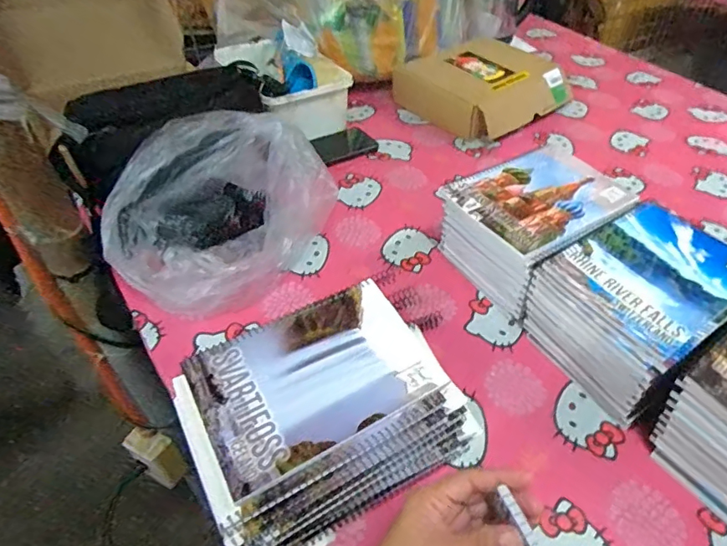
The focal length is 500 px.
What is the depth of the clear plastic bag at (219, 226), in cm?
62.7
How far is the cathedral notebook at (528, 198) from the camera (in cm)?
60.8
